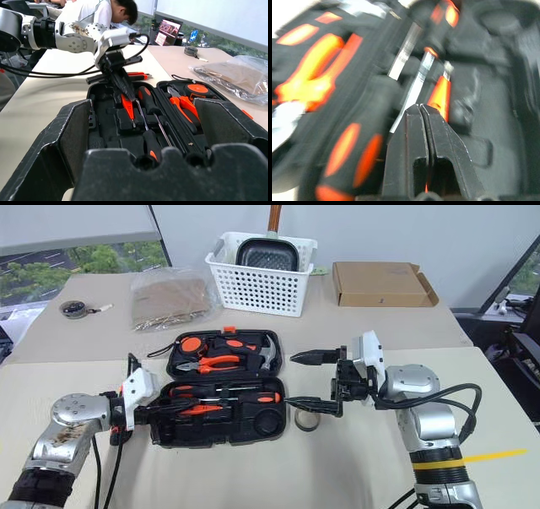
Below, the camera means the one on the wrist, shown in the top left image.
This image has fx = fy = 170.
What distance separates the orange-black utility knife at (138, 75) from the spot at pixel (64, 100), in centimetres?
approximately 20.5 cm
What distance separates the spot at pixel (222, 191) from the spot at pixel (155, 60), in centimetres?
approximately 60.0 cm
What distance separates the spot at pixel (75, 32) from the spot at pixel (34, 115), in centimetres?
approximately 17.7 cm
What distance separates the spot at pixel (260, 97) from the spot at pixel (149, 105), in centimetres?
approximately 29.3 cm
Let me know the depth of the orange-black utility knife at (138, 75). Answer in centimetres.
approximately 45.3 cm
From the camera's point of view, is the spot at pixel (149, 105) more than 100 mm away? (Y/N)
Y
